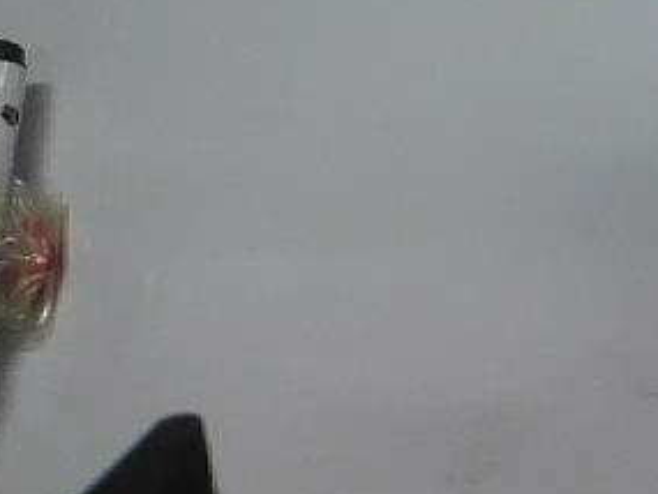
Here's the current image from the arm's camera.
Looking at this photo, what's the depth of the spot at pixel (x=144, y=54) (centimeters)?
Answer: The depth is 39.0cm.
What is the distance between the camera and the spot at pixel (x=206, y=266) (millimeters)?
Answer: The depth is 366mm.
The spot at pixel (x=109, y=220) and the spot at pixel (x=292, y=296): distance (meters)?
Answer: I get 0.074m.
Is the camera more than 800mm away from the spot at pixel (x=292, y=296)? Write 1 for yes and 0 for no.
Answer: 0
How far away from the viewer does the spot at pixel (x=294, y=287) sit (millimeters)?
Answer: Maybe 351mm.
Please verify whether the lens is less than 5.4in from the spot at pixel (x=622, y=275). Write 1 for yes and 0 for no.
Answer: 0
